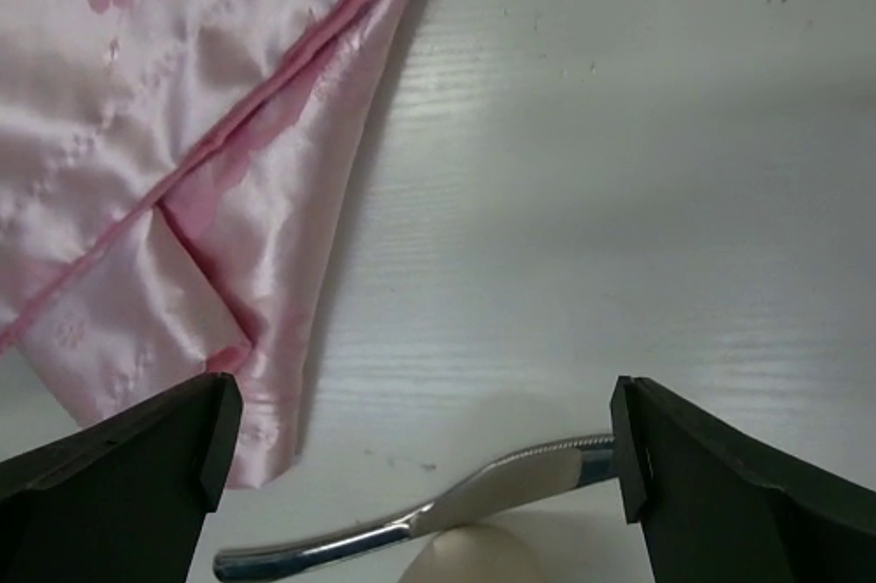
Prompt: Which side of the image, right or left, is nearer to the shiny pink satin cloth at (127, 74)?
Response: Left.

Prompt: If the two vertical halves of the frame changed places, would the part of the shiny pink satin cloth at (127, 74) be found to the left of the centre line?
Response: No.

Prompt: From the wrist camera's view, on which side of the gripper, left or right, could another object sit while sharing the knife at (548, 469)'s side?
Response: Right.

